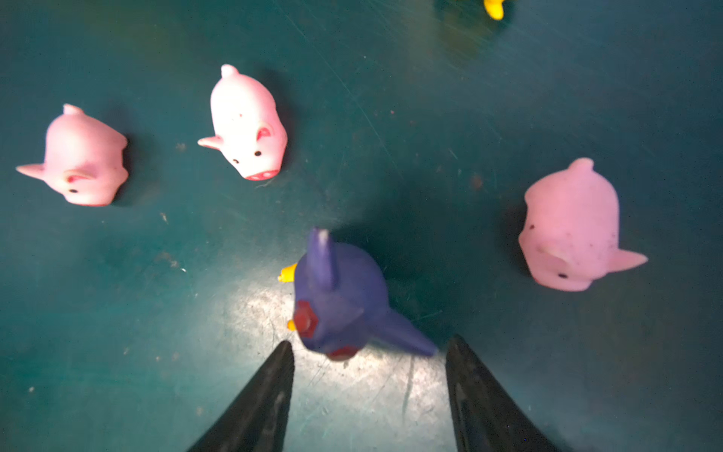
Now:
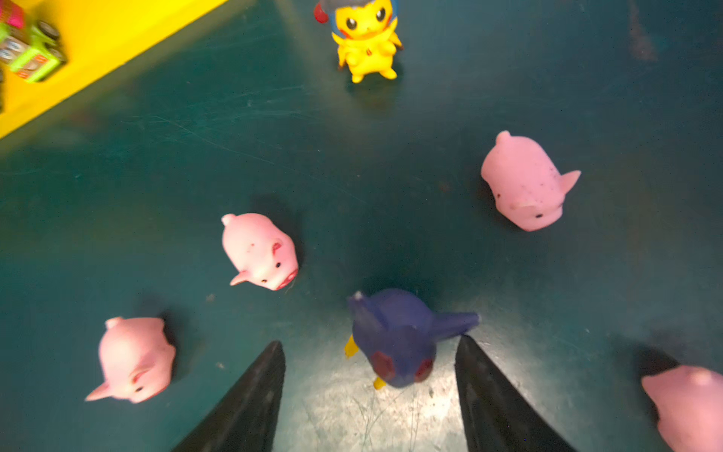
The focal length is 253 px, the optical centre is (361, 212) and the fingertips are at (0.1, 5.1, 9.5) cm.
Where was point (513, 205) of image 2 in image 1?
[542, 248]
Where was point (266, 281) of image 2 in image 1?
[238, 163]
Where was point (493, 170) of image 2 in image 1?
[545, 196]
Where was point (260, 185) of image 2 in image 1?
[282, 57]
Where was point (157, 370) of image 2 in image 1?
[100, 184]
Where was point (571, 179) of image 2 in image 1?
[628, 260]
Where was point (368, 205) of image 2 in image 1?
[385, 151]
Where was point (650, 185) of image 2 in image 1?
[700, 318]
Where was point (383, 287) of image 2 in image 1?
[355, 243]
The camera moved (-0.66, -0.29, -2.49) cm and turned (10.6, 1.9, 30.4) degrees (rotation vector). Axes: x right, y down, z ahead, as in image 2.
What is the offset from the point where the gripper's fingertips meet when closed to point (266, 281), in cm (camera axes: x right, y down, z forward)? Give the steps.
In image 1: (238, 163)
Lens distortion: small
With the camera's turn undone = (238, 163) rotated by (-10.6, -1.9, -30.4) degrees = (231, 280)
Parallax in x = 231 − 266 = -35 px
Pixels from centre = 231 − 361 = -130 px
Depth = (focal length × move right − pixels from centre × move ahead) ÷ parallax = (253 × (-0.66) − (-130) × (-2.49)) ÷ (-35) = (-166.98 − 323.7) ÷ (-35) = -490.68 ÷ (-35) = 14.0 cm
Right of the camera ≈ -5.3 cm
Down from the camera ≈ 3.5 cm
From the fingertips = (right, down, depth) − fingertips = (-5.3, 3.5, 14.0) − (0.1, 5.1, 9.5) = (-5.4, -1.6, 4.5) cm
Between the fingers? no
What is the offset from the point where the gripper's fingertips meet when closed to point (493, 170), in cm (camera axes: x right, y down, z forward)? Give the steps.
In image 1: (545, 196)
Lens distortion: small, but non-square pixels can throw off triangulation
Depth ≈ 13.6 cm
Right of the camera ≈ 7.1 cm
Down from the camera ≈ -2.1 cm
From the fingertips = (right, down, depth) − fingertips = (7.1, -2.1, 13.6) − (0.1, 5.1, 9.5) = (7.0, -7.2, 4.1) cm
Between the fingers? no
